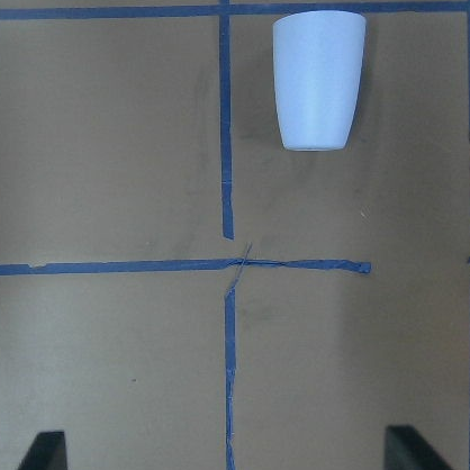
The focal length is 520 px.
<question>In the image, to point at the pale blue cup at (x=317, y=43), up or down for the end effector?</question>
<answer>up</answer>
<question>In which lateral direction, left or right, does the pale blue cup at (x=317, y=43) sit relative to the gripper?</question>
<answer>right</answer>
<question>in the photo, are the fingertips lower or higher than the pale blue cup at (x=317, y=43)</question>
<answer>lower</answer>
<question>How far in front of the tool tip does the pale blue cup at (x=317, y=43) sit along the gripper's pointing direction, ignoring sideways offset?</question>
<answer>0.294 m</answer>
